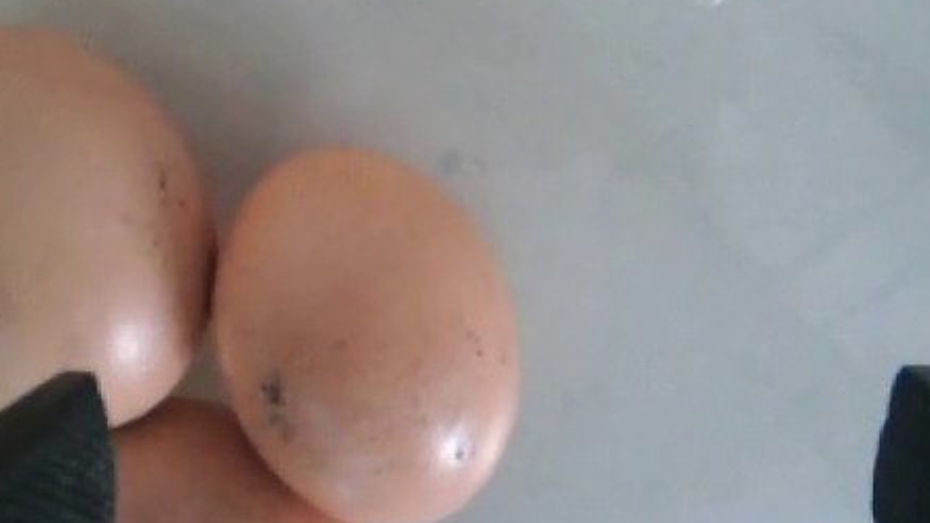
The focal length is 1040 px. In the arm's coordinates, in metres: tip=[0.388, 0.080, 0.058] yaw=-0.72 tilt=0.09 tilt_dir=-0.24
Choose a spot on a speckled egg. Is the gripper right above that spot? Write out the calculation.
Speckled egg: at (365, 338)
Spot straight below the gripper: (490, 379)
Gap right in the image ~ -0.016 m
Gap up in the image ~ 0.006 m
Image right, in the arm's axes = (cos(yaw), sin(yaw)) = (cos(-0.72), sin(-0.72)) = (0.752, -0.659)
Image up, in the arm's axes = (-sin(yaw), cos(yaw)) = (0.659, 0.752)
Move = gap right * image right + gap up * image up = -0.016 * (0.752, -0.659) + 0.006 * (0.659, 0.752) = (-0.008, 0.015) m
New position = tip + move = (0.388, 0.080) + (-0.008, 0.015) = (0.380, 0.095) m
Length of the move = sqrt((-0.008)**2 + 0.015**2) = 0.017 m
Lined up (within 0.02 m)? 0.017 < 0.02, so yes
